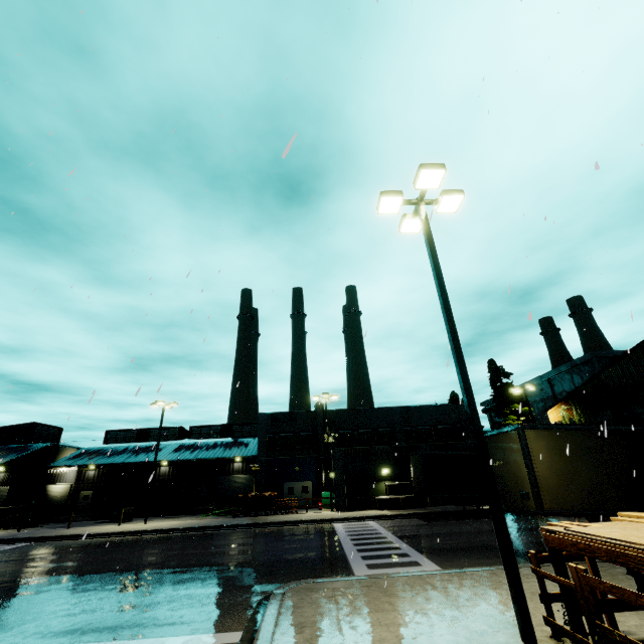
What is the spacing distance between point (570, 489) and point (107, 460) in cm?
4431

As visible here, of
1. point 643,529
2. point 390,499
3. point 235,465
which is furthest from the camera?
point 235,465

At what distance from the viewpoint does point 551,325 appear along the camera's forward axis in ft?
197

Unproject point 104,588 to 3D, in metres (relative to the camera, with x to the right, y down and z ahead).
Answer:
(-7.15, 8.74, 10.57)

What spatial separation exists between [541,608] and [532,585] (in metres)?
1.58

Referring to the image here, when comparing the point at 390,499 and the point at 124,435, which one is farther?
the point at 124,435

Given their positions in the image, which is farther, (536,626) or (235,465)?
(235,465)

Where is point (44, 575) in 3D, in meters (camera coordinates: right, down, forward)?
(-10.98, 10.02, 12.75)

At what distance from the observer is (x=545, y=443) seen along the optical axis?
443 inches

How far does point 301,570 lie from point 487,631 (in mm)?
7490

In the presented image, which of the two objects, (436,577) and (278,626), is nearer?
(278,626)

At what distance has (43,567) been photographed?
1419 cm

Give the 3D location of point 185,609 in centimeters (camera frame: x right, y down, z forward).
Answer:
(-353, 744, 834)

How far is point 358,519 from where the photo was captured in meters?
23.1

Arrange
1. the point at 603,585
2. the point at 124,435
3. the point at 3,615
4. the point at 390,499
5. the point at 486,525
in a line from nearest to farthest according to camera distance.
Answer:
the point at 603,585
the point at 3,615
the point at 486,525
the point at 390,499
the point at 124,435

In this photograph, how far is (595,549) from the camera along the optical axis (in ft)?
15.2

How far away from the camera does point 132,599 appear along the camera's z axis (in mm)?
9344

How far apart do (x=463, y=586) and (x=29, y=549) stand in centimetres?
2434

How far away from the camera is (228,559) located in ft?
44.3

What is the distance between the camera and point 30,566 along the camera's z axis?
1455cm

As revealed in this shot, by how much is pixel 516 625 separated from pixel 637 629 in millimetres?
1889

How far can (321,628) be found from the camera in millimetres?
6195

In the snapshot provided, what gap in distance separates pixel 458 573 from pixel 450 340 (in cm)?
686
